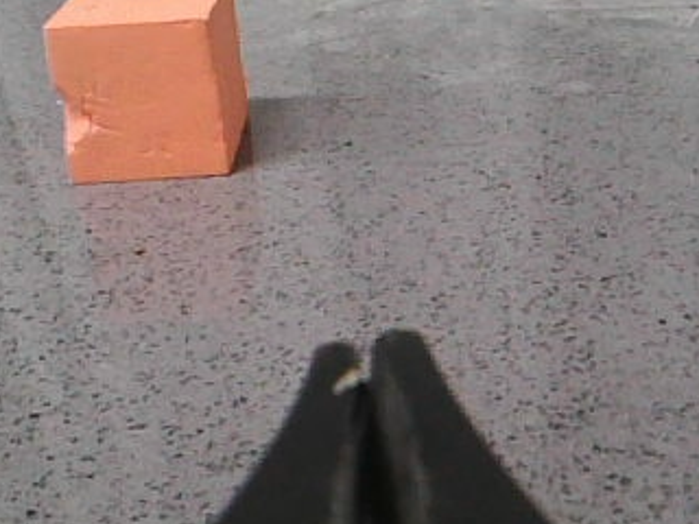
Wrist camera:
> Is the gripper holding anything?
No, the gripper isn't holding the block or any other clear object.
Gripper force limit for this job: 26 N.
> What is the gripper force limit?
The gripper force limit is 26 N.
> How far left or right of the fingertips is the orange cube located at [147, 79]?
Left: 0.083 metres
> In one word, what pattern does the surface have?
Speckled
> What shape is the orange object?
Roughly a cube
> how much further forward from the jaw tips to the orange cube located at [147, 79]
0.267 metres
